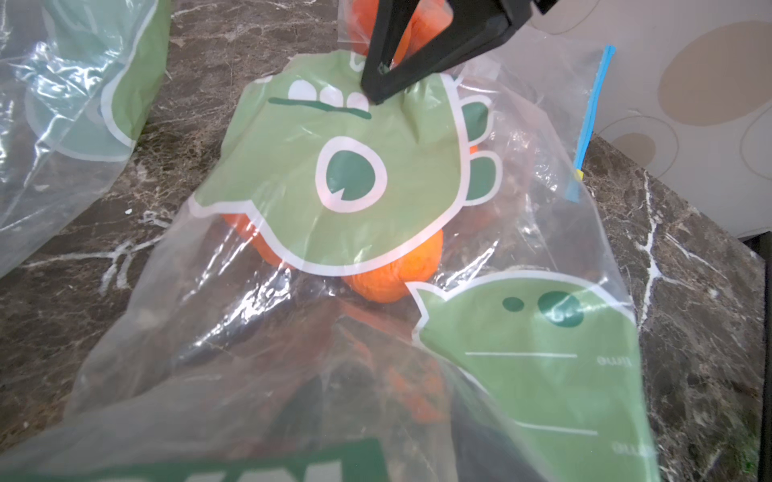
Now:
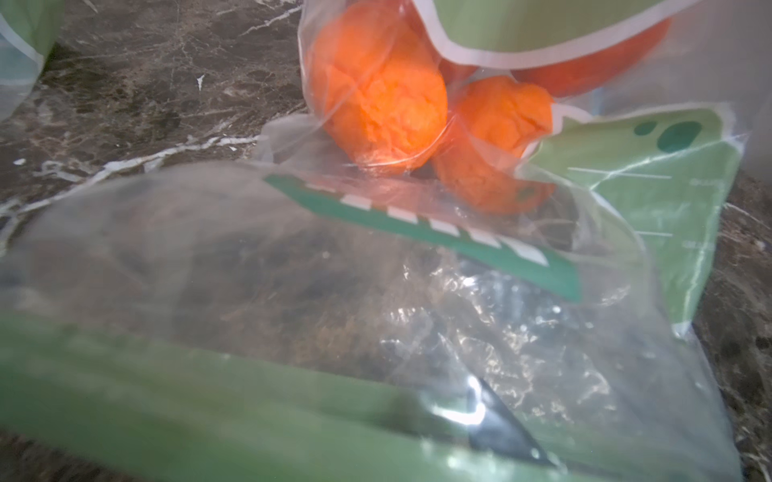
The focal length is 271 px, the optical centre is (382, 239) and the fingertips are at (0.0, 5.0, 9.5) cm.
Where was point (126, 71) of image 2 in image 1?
[195, 132]
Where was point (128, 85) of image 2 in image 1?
[197, 145]
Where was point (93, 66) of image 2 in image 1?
[172, 129]
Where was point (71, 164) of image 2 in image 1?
[162, 213]
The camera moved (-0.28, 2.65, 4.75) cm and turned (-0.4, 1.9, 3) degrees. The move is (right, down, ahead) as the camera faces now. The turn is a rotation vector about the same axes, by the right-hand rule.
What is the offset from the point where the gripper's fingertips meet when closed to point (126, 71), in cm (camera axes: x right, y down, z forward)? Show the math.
In image 1: (195, 132)
Lens distortion: small
With the camera's turn undone = (195, 132) rotated by (0.4, -1.9, -3) degrees = (175, 138)
Disparity in y = 138 - 71 = 67 px
Pixels from centre = 138 - 239 = -101 px
Depth = (focal length · move down - pixels from centre · move ahead) / disparity = (271 · 2.65 - (-101) · 4.75) / 67 = (718.15 - (-479.75)) / 67 = 1197.9 / 67 = 17.9 cm
Right of the camera ≈ -17.0 cm
Down from the camera ≈ -10.5 cm
From the fingertips = (right, down, depth) - fingertips = (-17.0, -10.5, 17.9) - (0.0, 5.0, 9.5) = (-17.0, -15.5, 8.4) cm
Is that point where the fingertips would close? no
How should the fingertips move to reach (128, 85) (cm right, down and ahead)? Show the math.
In image 1: (197, 145)
Lens distortion: small
With the camera's turn undone = (197, 145) rotated by (0.4, -1.9, -3) degrees = (178, 151)
Disparity in y = 151 - 85 = 66 px
Pixels from centre = 151 - 239 = -88 px
Depth = (focal length · move down - pixels from centre · move ahead) / disparity = (271 · 2.65 - (-88) · 4.75) / 66 = (718.15 - (-418)) / 66 = 1136.15 / 66 = 17.2 cm
Right of the camera ≈ -16.2 cm
Down from the camera ≈ -9.2 cm
From the fingertips = (right, down, depth) - fingertips = (-16.2, -9.2, 17.2) - (0.0, 5.0, 9.5) = (-16.2, -14.2, 7.7) cm
Is that point where the fingertips would close? no
